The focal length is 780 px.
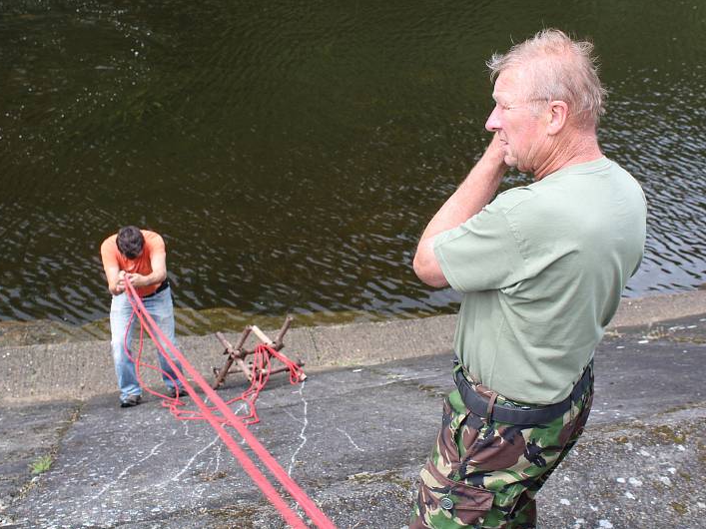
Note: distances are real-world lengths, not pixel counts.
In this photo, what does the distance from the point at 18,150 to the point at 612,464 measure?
1293 centimetres

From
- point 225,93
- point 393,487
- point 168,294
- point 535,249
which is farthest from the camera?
point 225,93

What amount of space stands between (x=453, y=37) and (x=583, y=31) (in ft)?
13.7

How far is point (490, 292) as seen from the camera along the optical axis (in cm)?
225

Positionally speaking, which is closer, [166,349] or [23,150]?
[166,349]

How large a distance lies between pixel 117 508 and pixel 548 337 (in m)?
2.77

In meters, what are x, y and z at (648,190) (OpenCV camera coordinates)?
(5.19, -1.31, 13.67)

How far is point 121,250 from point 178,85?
1244 centimetres

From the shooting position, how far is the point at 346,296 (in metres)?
10.5

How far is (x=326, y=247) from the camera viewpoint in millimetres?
11637

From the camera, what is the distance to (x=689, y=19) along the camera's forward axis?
24.7 metres

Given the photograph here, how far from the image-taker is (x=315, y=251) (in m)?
11.5

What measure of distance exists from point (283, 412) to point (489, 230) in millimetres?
4112

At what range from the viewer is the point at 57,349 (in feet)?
25.9

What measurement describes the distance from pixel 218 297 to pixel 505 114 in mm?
8485

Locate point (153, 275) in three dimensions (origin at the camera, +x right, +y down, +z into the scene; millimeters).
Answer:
(-1556, 90, 6153)

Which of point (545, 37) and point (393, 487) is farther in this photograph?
point (393, 487)

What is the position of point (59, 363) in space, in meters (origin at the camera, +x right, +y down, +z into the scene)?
(-2.86, 0.97, 7.71)

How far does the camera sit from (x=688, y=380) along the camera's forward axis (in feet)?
17.3

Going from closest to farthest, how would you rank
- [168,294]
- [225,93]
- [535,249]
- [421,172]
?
1. [535,249]
2. [168,294]
3. [421,172]
4. [225,93]

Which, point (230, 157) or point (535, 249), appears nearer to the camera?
point (535, 249)

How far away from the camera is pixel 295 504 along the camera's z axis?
3.67 m

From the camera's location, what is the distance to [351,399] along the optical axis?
6057mm
